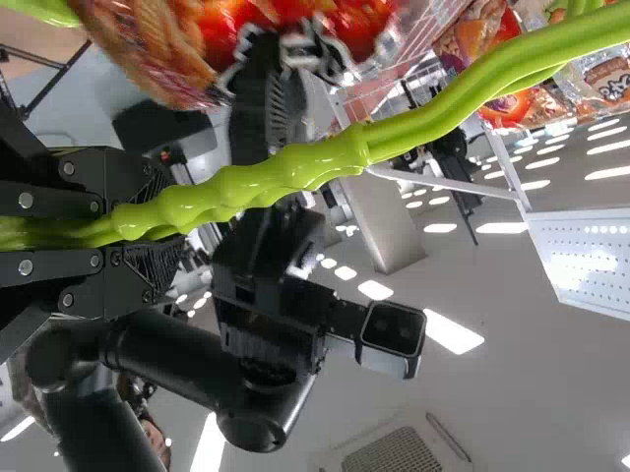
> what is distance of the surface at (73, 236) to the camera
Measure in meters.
0.13 m
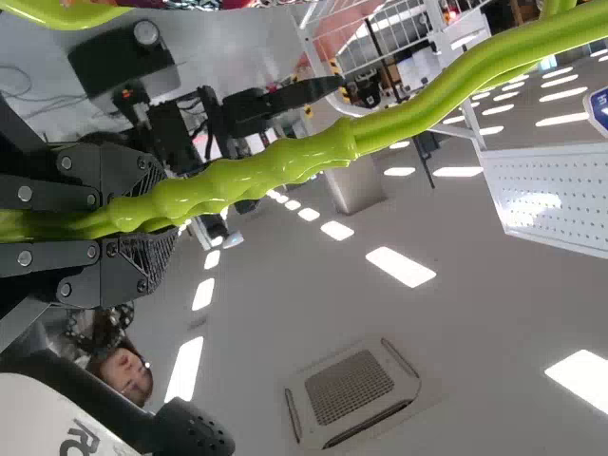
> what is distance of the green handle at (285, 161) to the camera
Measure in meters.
0.12 m
